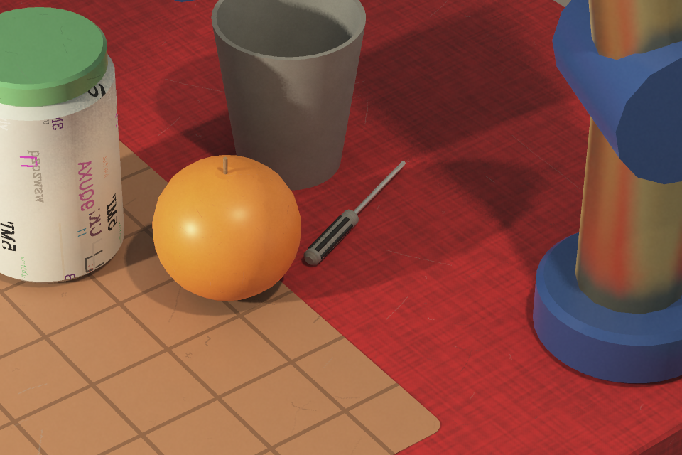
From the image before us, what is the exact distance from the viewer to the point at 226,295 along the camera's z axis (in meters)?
1.26

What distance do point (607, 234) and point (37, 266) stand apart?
32.4cm

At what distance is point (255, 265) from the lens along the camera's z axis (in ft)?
4.09

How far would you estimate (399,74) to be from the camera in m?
1.47

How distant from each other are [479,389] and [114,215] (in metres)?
0.23

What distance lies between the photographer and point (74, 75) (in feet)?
4.00

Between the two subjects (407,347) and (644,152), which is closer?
(644,152)

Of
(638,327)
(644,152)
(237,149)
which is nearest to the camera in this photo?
(644,152)

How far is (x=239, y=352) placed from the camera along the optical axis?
4.110 ft

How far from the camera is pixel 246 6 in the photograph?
1.36 m

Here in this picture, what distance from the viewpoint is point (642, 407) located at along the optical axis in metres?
1.22

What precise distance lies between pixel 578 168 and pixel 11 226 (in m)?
0.35

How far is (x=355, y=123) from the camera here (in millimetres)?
1426

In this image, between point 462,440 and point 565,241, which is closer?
point 462,440

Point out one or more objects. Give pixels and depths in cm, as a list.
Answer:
- cup (290, 92): 131.3 cm

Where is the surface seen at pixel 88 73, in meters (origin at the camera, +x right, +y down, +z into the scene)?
(-0.137, -0.083, 1.225)

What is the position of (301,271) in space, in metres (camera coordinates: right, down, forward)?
(-0.023, 0.025, 1.310)

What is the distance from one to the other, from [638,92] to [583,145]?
29.5 centimetres
